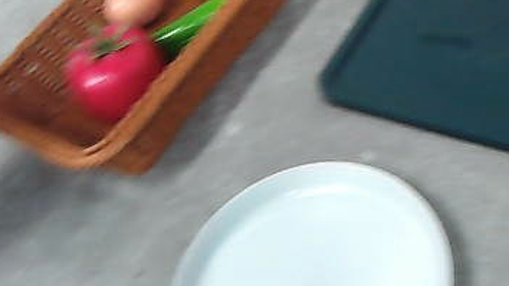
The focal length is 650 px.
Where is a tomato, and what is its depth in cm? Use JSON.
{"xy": [115, 63], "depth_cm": 51.1}
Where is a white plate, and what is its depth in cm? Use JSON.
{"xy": [332, 229], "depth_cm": 43.8}
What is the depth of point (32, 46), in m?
0.584
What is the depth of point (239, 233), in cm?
45.9
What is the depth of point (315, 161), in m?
0.483
